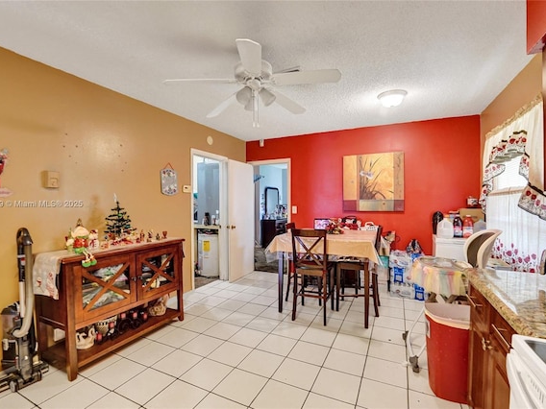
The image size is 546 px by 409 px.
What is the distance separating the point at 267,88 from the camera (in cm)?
217

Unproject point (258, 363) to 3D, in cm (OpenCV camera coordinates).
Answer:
(-12, 131, 216)

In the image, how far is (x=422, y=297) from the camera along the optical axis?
3549 mm

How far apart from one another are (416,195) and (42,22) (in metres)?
4.46

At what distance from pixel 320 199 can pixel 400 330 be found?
2376mm

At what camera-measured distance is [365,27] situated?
5.94ft

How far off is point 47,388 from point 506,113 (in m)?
4.65

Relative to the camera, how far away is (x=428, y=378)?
1959mm

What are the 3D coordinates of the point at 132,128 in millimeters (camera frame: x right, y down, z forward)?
(-1605, -870, 2954)

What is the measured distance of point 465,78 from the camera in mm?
2564

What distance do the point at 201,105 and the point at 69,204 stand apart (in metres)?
1.77

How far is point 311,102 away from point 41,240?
300 centimetres

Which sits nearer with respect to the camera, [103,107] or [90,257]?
[90,257]

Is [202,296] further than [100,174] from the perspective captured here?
Yes

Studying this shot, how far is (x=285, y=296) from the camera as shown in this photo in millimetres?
3734

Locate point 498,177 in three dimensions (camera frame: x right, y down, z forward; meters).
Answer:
(2.45, -0.30, 2.92)

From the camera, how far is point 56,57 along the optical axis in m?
2.10

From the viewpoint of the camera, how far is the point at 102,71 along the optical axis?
2345mm

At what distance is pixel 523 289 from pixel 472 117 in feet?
10.6

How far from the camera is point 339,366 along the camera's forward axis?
213 centimetres

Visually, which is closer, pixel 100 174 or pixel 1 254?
pixel 1 254

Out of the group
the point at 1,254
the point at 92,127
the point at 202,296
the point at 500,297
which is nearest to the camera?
the point at 500,297

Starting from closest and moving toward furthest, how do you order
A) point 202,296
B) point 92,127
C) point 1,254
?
point 1,254 < point 92,127 < point 202,296
